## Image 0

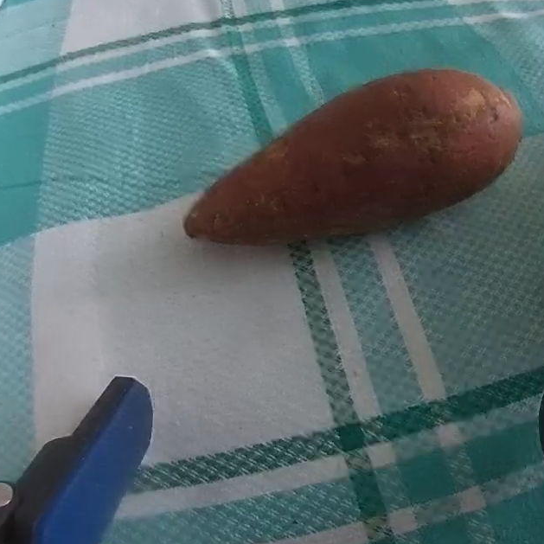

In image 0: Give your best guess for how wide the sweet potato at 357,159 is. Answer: Around 0.035m, I'd say.
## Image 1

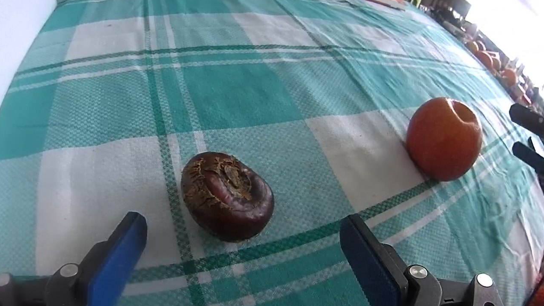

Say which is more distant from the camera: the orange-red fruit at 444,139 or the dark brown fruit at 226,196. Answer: The orange-red fruit is the more distant one.
